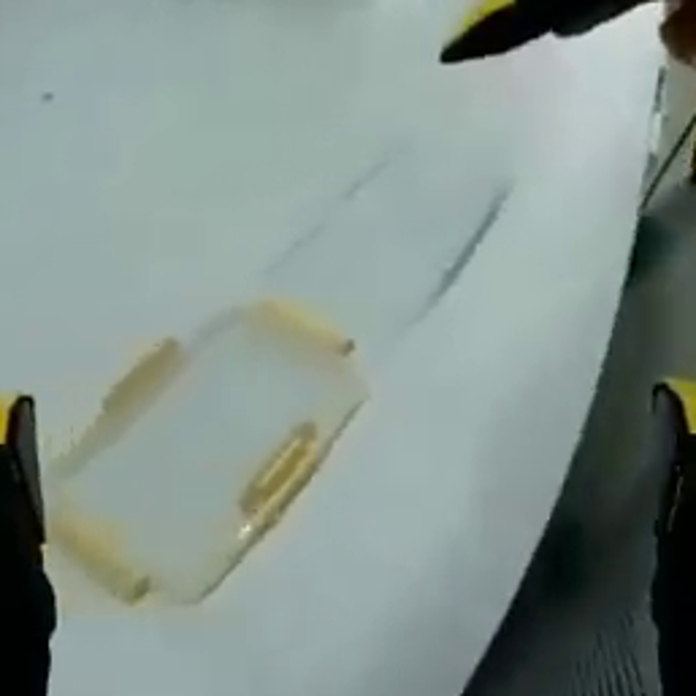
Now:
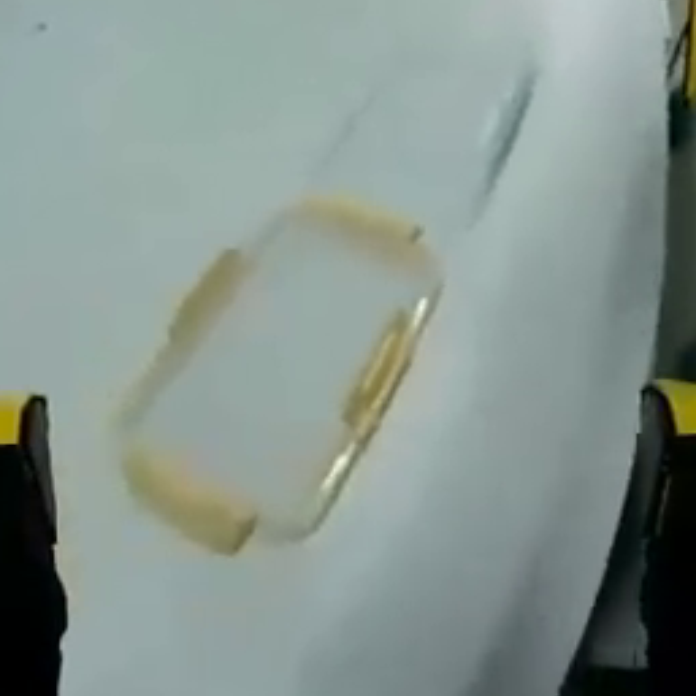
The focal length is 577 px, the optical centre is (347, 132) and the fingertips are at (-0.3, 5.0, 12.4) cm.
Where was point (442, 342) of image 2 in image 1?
[355, 449]
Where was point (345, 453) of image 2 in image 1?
[242, 535]
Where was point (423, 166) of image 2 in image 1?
[373, 279]
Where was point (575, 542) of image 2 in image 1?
[449, 635]
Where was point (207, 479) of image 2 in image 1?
[118, 540]
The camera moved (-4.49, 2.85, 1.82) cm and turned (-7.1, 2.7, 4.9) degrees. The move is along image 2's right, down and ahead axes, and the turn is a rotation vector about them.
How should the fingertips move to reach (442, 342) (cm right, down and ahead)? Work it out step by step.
Same point in image 1: (355, 449)
Lens distortion: large, but it has little effect on this depth
Without the rotation = (355, 449) rotated by (7.1, -2.7, -4.9) degrees = (351, 361)
Parallax in x = 351 - 442 = -91 px
Pixels from centre = 351 - 347 = 4 px
Depth = (focal length · move right - pixels from centre · move ahead) / parallax = (577 · (-4.49) - 4 · 1.82) / (-91) = (-2590.73 - 7.28) / (-91) = -2598.01 / (-91) = 28.5 cm
Right of the camera ≈ 5.0 cm
Down from the camera ≈ 11.1 cm
From the fingertips = (right, down, depth) - fingertips = (5.0, 11.1, 28.5) - (-0.3, 5.0, 12.4) = (5.3, 6.1, 16.1) cm
Would closing now pinch that exact spot? no
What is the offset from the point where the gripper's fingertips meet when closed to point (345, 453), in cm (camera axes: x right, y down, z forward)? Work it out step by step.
Same point in image 1: (242, 535)
Lens distortion: too large to triangulate
Estimated depth ≈ 23.1 cm
Right of the camera ≈ -0.1 cm
Down from the camera ≈ 14.5 cm
From the fingertips = (right, down, depth) - fingertips = (-0.1, 14.5, 23.1) - (-0.3, 5.0, 12.4) = (0.2, 9.5, 10.7) cm
Would closing now pinch that exact spot? no
